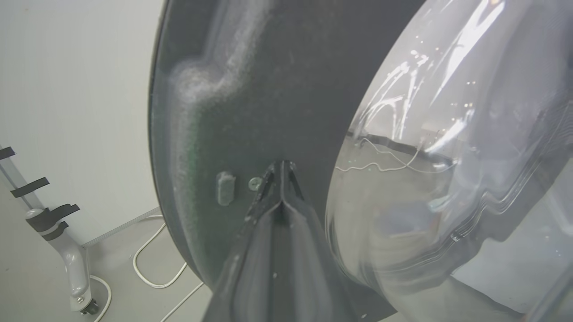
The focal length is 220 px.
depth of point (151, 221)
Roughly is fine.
0.90 m.
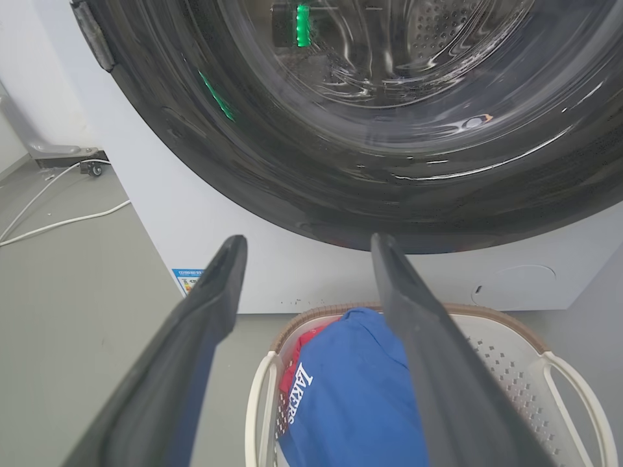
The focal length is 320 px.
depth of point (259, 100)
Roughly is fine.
0.28 m.
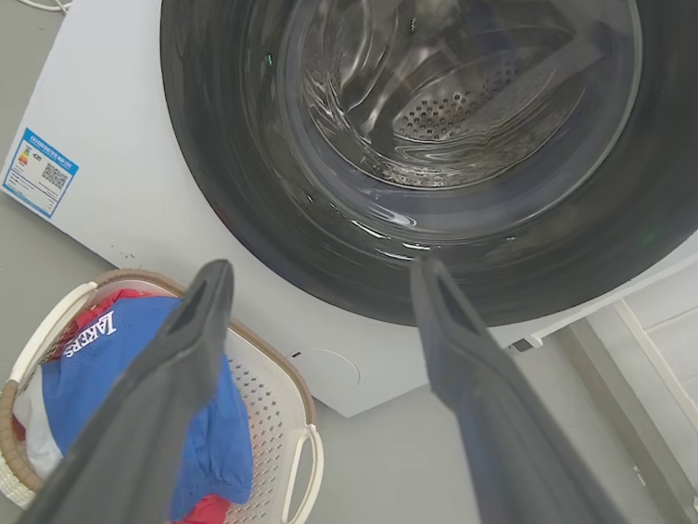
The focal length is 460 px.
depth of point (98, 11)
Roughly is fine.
0.39 m.
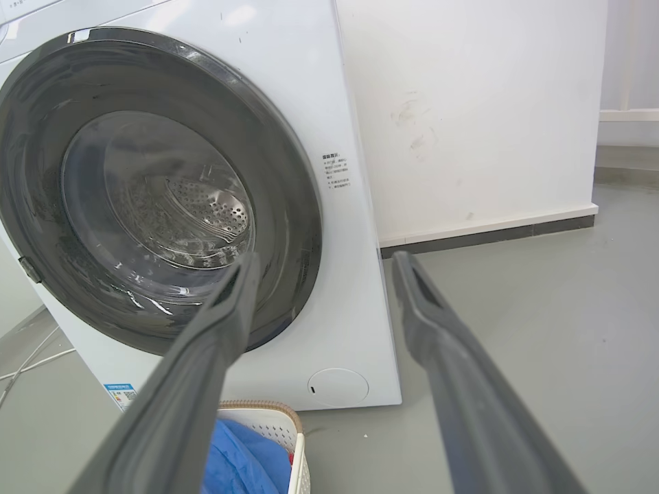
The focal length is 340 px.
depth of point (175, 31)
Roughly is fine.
0.37 m.
